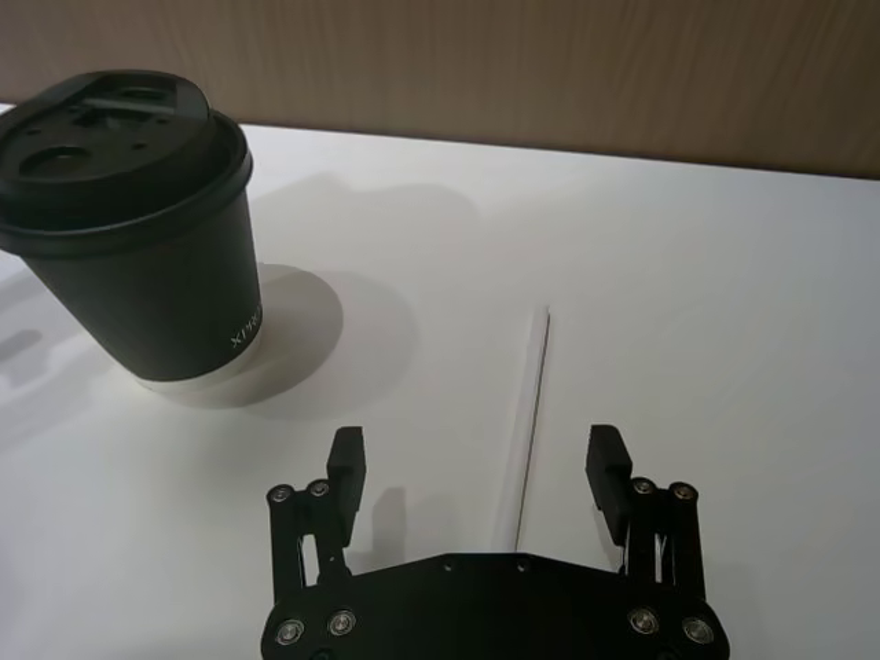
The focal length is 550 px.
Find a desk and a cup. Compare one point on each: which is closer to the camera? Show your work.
Desk: at (729, 263), depth: about 30.9 cm
Cup: at (139, 234), depth: about 16.4 cm
Compare the depths: 16.4 < 30.9
Closer: cup
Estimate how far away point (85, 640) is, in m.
0.167
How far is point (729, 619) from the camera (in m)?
0.174
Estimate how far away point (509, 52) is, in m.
0.350
